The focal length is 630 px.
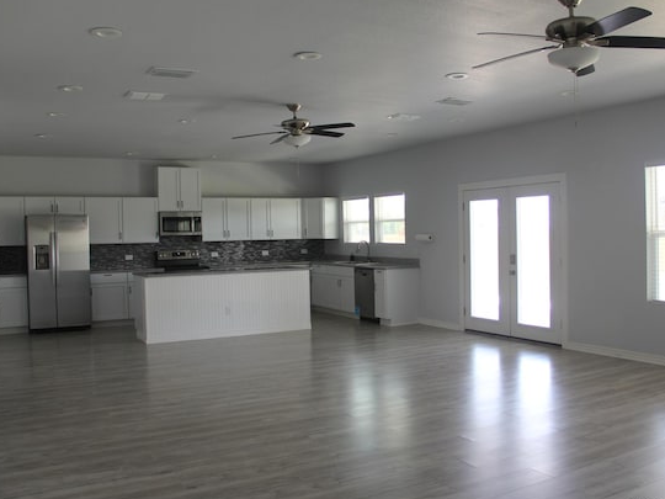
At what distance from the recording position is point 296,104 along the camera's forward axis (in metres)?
6.43

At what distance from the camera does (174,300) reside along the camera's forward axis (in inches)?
336

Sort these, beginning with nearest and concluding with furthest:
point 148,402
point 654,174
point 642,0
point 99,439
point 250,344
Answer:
point 642,0
point 99,439
point 148,402
point 654,174
point 250,344

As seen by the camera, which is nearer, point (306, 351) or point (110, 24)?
point (110, 24)

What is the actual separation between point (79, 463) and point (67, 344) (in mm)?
4949

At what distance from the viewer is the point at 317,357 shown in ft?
23.7

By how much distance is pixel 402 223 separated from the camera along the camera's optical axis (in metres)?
10.4

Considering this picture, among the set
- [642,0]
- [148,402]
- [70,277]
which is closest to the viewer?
[642,0]

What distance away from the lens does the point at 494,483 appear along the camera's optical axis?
353cm

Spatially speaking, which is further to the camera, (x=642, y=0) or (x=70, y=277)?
(x=70, y=277)

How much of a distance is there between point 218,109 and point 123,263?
16.4 feet

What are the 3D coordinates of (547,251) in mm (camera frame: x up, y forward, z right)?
(-30, 7674, 2628)

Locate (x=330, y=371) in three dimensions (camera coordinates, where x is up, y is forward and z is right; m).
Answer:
(-1.25, 6.49, -0.02)

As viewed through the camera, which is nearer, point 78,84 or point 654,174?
point 78,84

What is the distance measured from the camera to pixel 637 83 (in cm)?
576

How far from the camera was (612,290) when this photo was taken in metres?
6.93

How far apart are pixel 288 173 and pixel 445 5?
8.75 m

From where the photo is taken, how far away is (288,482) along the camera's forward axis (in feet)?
11.9

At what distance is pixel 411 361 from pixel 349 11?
13.6ft

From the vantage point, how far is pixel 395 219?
10.5 m

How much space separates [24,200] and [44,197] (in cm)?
30

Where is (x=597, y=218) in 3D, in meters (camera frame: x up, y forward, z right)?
(0.35, 7.06, 2.99)

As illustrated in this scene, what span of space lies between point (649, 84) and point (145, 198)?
7791 millimetres
